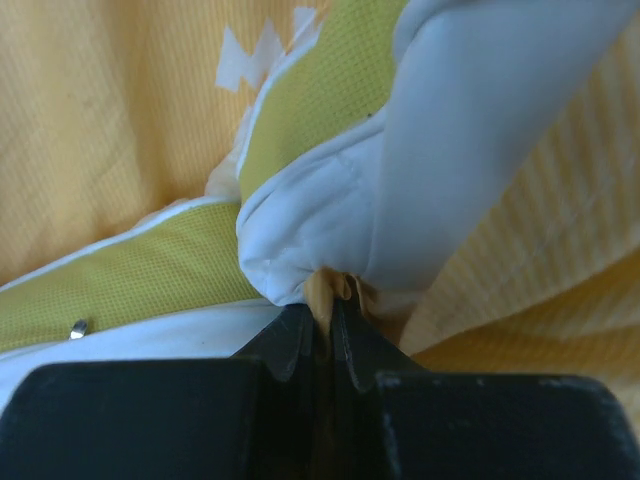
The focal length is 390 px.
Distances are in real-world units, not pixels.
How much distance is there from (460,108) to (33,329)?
0.220m

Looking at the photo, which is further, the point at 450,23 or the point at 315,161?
the point at 315,161

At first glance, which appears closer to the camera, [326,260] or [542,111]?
[542,111]

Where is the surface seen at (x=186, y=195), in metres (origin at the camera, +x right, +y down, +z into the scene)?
(-0.071, -0.025, 0.196)

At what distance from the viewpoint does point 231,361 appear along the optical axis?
34mm

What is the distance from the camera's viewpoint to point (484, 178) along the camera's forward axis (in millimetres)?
110

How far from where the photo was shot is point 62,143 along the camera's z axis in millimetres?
192

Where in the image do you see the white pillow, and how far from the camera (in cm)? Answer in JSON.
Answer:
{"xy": [480, 130], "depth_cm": 10.3}

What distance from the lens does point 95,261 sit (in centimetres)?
19.5

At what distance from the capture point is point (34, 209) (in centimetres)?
21.3

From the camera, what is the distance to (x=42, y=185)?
0.674 ft

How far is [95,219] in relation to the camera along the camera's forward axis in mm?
207

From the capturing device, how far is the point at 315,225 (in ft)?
0.419

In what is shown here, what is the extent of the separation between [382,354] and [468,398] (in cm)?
5.2

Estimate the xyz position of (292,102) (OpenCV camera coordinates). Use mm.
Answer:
(-11, -45, 123)

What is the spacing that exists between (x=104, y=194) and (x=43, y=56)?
65mm

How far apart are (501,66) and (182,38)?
5.13 inches

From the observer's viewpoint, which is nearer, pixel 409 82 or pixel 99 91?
pixel 409 82
